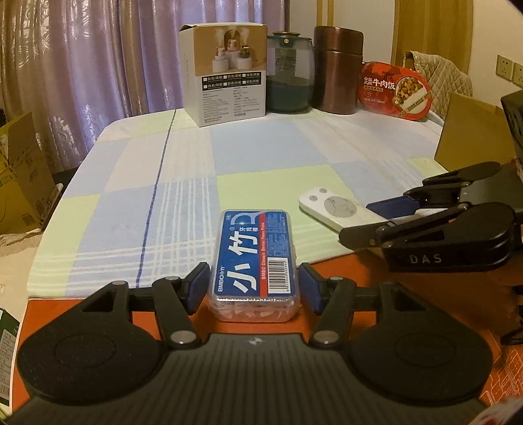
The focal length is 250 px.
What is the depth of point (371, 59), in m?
0.612
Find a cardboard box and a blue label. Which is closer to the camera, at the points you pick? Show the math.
Cardboard box: at (222, 58), depth ≈ 34.2 cm
Blue label: at (255, 262), depth ≈ 14.7 cm
Depths: 14.7 < 34.2
Closer: blue label
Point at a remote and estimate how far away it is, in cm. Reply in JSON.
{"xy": [336, 211], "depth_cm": 21.1}
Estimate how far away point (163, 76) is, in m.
1.068
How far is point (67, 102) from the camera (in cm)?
96.0
